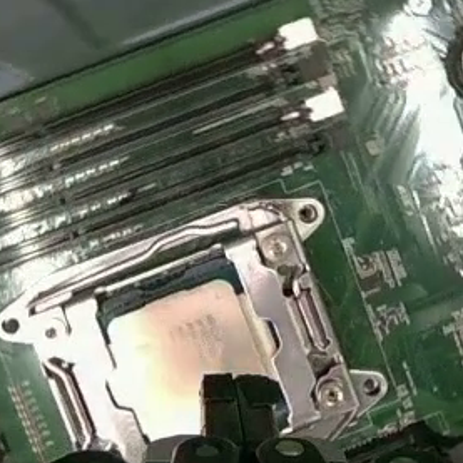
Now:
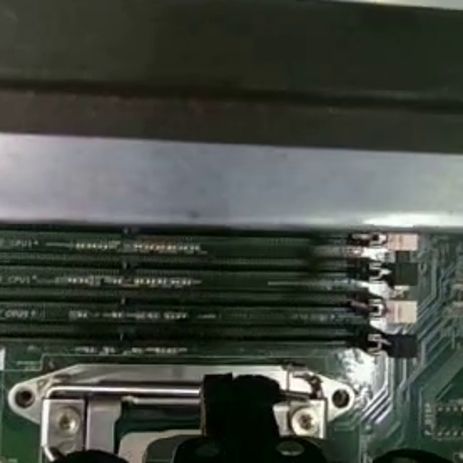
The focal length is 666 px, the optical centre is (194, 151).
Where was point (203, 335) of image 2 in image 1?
[149, 205]
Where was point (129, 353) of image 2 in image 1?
[88, 249]
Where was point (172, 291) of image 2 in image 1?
[105, 176]
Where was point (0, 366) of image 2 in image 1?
out of view
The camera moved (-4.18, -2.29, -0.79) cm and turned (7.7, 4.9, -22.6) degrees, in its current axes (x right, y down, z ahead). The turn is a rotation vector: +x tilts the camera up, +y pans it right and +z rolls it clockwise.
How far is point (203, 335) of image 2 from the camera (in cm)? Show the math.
Same point in image 1: (149, 205)
Lens distortion: small
With the camera's turn undone = (149, 205) rotated by (-7.7, -4.9, 22.6) degrees = (56, 262)
Parallax in x = 56 - 203 = -147 px
Pixels from centre = 56 - 194 = -138 px
Depth = (focal length * move right - pixels from centre * move ahead) / parallax = (666 * (-4.18) - (-138) * (-0.79)) / (-147) = (-2783.88 - 109.02) / (-147) = -2892.9 / (-147) = 19.7 cm
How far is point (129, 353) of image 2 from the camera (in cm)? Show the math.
Same point in image 1: (88, 249)
Lens distortion: small
With the camera's turn undone = (88, 249) rotated by (-7.7, -4.9, 22.6) degrees = (-22, 281)
Parallax in x = -22 - 129 = -151 px
Pixels from centre = -22 - 194 = -216 px
Depth = (focal length * move right - pixels from centre * move ahead) / parallax = (666 * (-4.18) - (-216) * (-0.79)) / (-151) = (-2783.88 - 170.64) / (-151) = -2954.52 / (-151) = 19.6 cm
